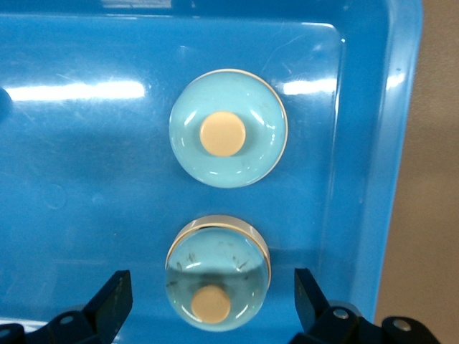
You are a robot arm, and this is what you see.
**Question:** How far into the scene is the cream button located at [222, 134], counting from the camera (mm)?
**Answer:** Its depth is about 119 mm.

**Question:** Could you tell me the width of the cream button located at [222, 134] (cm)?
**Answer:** Roughly 1.9 cm.

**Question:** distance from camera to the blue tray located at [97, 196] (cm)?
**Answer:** The depth is 17.5 cm.

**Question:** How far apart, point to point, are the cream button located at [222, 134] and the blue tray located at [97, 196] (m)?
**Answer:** ~0.104 m

